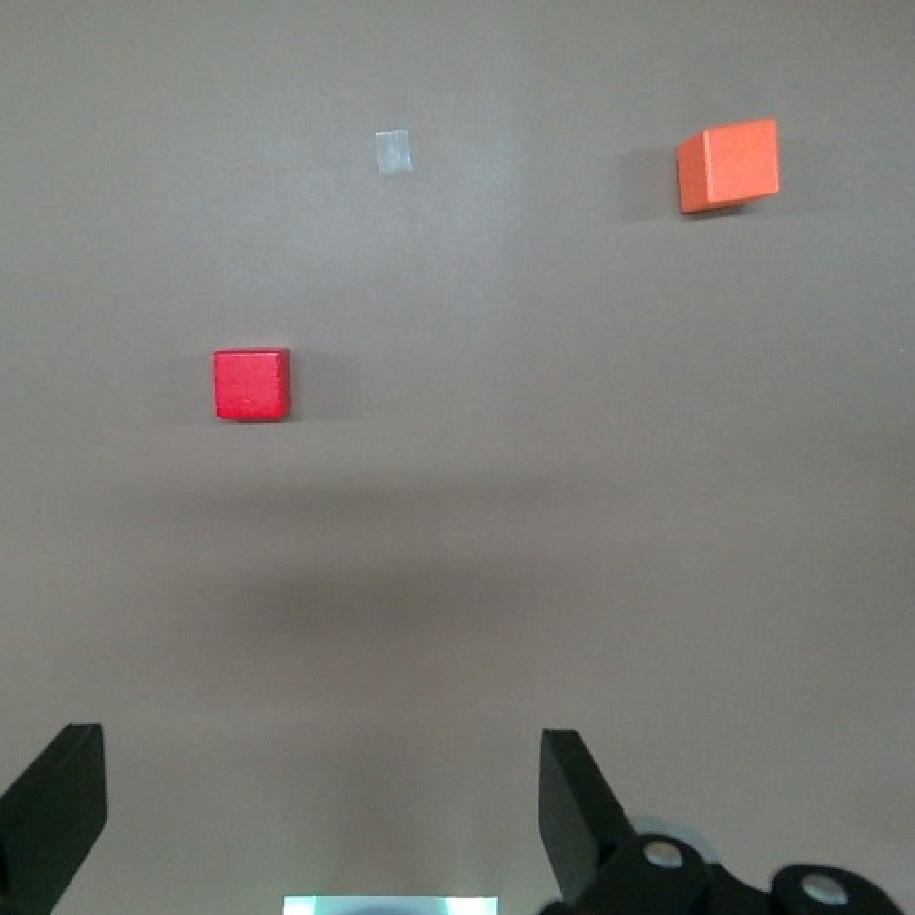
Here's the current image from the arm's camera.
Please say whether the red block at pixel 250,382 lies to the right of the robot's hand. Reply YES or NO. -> NO
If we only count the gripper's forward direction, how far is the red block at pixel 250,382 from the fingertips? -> 37.7 cm
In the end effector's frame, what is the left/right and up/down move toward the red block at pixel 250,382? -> left 7.8 cm, then up 9.0 cm
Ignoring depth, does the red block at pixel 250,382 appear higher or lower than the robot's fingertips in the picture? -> higher
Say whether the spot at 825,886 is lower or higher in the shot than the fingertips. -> lower
